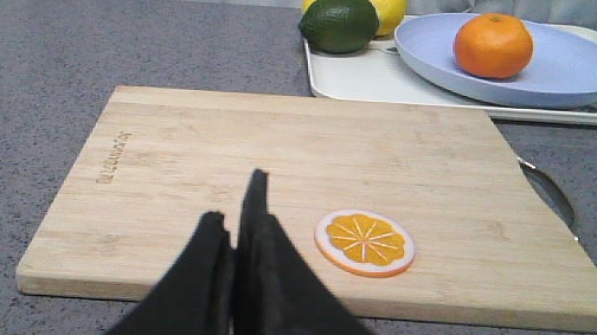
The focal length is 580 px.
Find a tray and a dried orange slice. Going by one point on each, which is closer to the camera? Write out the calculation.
Tray: pixel (363, 78), depth ≈ 60.4 cm
Dried orange slice: pixel (365, 242), depth ≈ 34.5 cm
Compare the depths: 34.5 < 60.4
Answer: dried orange slice
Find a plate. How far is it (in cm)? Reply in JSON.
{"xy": [576, 72], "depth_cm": 62.2}
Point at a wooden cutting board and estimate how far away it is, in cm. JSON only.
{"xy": [220, 161], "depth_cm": 42.2}
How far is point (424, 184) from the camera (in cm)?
41.0
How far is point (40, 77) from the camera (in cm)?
56.9
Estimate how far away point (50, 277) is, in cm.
31.5
